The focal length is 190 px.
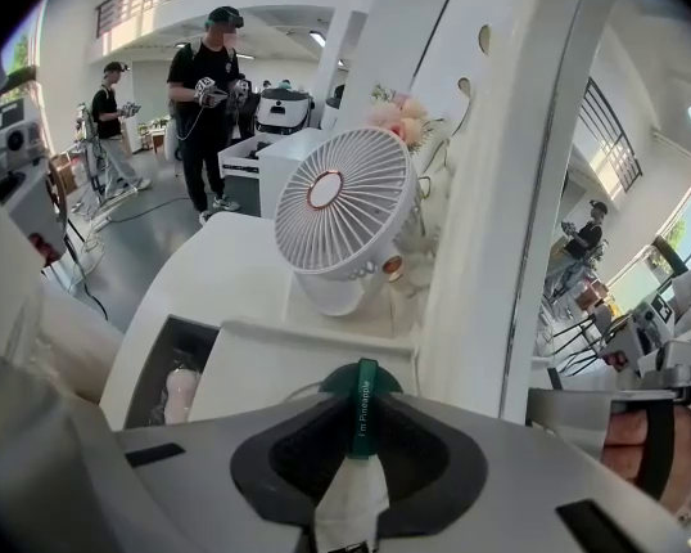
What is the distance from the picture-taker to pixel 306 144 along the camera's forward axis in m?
1.121

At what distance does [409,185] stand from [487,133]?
6.4 centimetres

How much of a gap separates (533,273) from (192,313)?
419 millimetres

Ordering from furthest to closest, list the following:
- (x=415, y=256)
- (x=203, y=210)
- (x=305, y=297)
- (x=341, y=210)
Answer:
(x=203, y=210) > (x=305, y=297) > (x=415, y=256) > (x=341, y=210)

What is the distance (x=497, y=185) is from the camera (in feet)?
0.283

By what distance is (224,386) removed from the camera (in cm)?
10.1

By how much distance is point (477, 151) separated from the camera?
10.1cm

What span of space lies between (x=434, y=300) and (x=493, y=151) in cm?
10.2

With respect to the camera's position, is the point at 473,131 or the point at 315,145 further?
the point at 315,145

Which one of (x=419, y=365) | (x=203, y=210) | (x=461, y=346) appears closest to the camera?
(x=461, y=346)

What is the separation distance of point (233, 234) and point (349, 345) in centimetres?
41.8

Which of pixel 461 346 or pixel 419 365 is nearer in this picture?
pixel 461 346

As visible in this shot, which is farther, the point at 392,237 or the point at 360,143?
the point at 360,143

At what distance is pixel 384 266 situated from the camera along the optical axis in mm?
143

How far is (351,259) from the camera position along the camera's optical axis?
139 mm

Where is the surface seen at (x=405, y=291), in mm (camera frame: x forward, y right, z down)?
(206, 66, 16)

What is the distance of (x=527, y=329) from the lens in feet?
0.285

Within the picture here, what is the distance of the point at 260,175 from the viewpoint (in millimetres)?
954

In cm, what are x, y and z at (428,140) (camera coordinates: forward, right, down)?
(23.8, 11.4, -19.9)

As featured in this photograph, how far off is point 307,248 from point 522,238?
0.510 ft

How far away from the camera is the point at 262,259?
1.249ft

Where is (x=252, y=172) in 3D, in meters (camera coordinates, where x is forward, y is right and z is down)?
(0.980, -0.518, -0.577)

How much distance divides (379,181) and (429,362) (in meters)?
0.133
